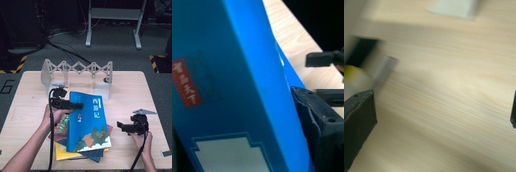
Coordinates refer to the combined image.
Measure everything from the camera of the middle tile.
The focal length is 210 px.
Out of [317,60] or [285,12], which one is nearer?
[317,60]

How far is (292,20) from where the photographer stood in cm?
49.2

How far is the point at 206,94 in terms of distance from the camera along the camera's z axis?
59 millimetres

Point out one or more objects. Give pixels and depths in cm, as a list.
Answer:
- blue book (220, 73): 5.6 cm

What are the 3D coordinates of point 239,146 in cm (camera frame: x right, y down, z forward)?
(-0.6, 1.8, 6.3)

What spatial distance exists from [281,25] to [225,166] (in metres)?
0.421

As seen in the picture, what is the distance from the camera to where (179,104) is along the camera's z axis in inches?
2.47

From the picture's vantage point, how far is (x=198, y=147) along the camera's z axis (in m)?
0.068

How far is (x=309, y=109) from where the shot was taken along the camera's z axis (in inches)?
3.56

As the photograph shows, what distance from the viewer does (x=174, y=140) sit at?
71 millimetres

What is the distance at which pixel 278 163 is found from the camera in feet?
0.205

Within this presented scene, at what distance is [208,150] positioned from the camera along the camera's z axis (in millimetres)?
67

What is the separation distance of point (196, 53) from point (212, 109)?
0.016 meters

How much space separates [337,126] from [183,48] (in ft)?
0.193

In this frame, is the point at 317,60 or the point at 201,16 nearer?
the point at 201,16

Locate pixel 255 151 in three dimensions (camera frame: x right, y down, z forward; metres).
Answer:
(-0.001, 0.019, 0.063)

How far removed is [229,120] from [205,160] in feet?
0.064

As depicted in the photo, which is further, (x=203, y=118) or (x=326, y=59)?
(x=326, y=59)
